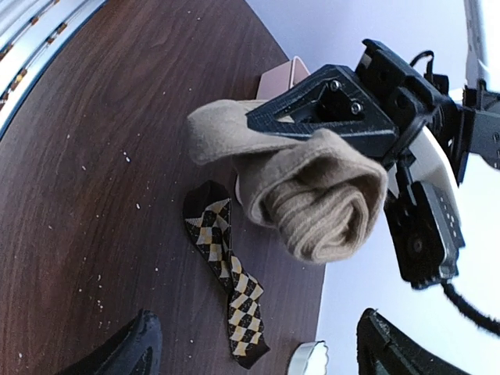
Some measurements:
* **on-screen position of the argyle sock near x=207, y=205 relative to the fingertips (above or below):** Above.
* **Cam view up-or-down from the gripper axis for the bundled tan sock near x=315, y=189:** Up.
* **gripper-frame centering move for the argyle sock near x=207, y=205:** 6.0 centimeters to the left, 6.5 centimeters down.
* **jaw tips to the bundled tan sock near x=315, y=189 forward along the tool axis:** 0.5 centimeters.
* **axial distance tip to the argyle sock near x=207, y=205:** 22.5 centimeters.
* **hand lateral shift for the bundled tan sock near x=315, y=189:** 1.6 centimeters to the right.
